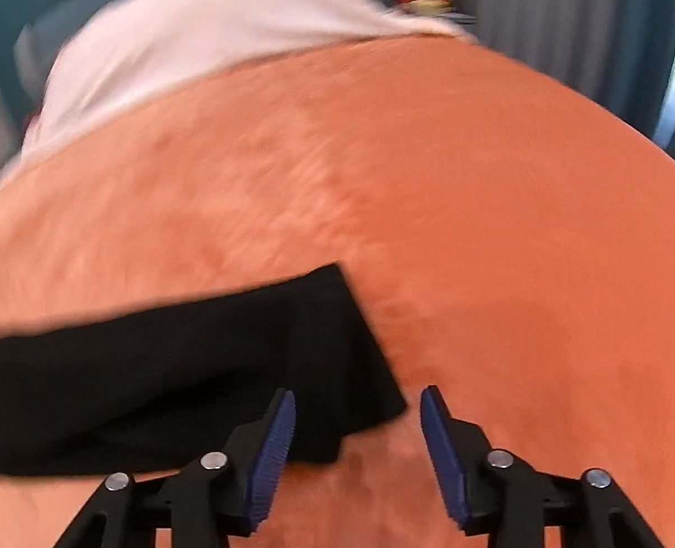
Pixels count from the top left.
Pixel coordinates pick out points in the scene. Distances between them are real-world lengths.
Question: Measure the spot at (328, 26) to the spot at (603, 91), straight line. Reply in plain English.
Answer: The distance is about 36.1 inches.

Question: Is it the spot at (579, 214) or the white cover at (203, 38) that's farther from the camera? Reply in plain English. Answer 'NOT_FOUND' if you can't see it.
Answer: The white cover at (203, 38) is the more distant one.

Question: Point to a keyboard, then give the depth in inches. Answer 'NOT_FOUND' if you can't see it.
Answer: NOT_FOUND

